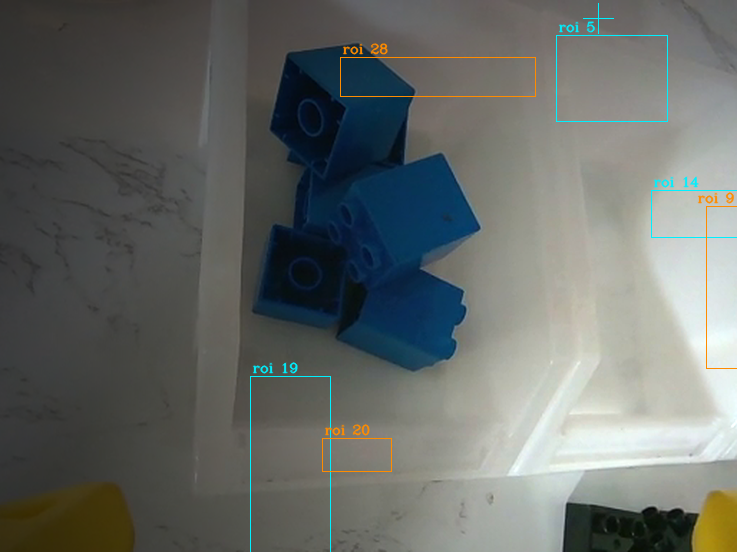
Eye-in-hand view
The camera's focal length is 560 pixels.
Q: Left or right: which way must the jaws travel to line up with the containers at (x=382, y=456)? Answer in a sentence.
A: With respect to the fingers, the containers at (x=382, y=456) is located on the left.
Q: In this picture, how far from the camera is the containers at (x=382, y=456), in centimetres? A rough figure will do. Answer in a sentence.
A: Looking through the camera, the containers at (x=382, y=456) is about 20 centimeters away.
